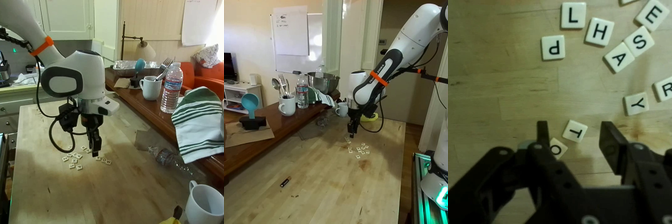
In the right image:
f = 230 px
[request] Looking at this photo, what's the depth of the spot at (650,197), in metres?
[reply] It's 0.084 m away.
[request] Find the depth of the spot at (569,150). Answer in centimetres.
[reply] About 23.1 cm.
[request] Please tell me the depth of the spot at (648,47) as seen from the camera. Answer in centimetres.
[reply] Somewhere near 19.9 cm.
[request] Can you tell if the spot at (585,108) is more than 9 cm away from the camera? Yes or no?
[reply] yes
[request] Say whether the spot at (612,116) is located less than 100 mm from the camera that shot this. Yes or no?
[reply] no
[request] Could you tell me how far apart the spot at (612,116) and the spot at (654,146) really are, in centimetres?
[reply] It's about 5.4 cm.
